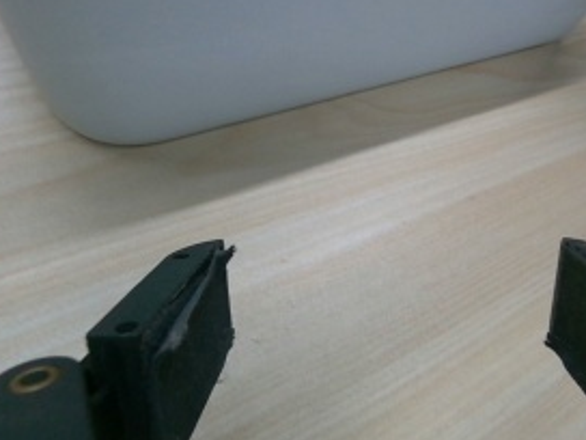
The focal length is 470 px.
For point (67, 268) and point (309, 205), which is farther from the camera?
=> Point (309, 205)
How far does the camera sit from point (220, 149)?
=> 192 millimeters
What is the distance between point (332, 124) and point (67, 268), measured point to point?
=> 120 millimeters
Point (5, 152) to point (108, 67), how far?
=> 57 millimeters
